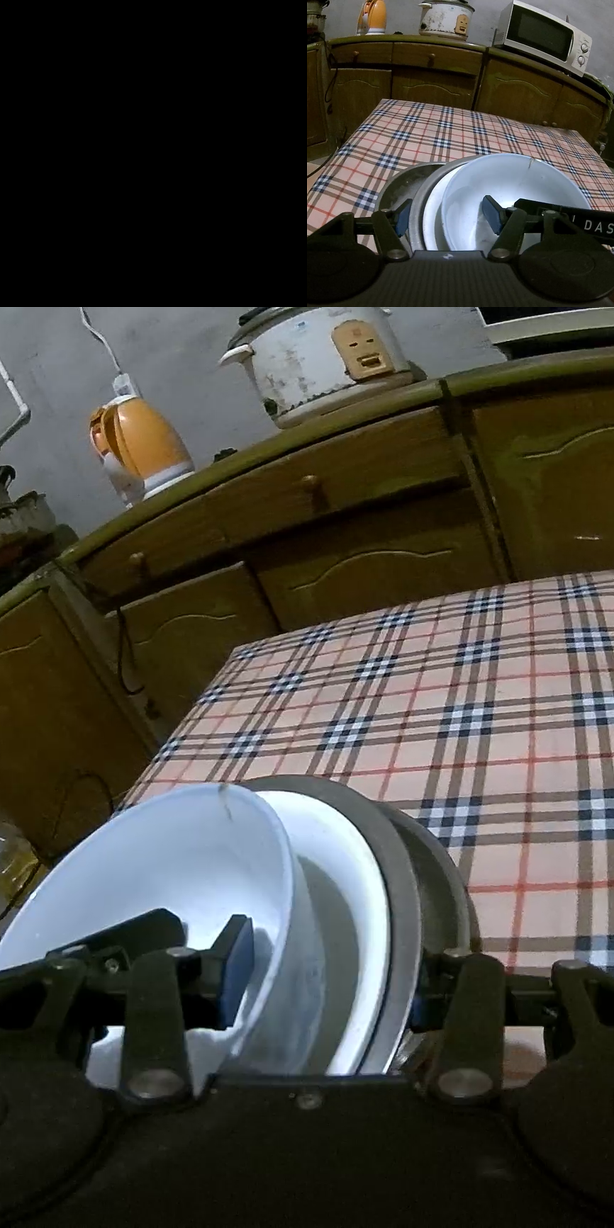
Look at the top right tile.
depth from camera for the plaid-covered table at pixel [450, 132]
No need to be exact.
Approx. 46 centimetres.
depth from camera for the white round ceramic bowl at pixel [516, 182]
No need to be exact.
Approx. 17 centimetres.
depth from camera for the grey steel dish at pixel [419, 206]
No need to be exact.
Approx. 12 centimetres.
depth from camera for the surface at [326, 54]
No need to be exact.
Approx. 58 centimetres.
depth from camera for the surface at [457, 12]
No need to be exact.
Approx. 63 centimetres.
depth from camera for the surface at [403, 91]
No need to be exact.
Approx. 72 centimetres.
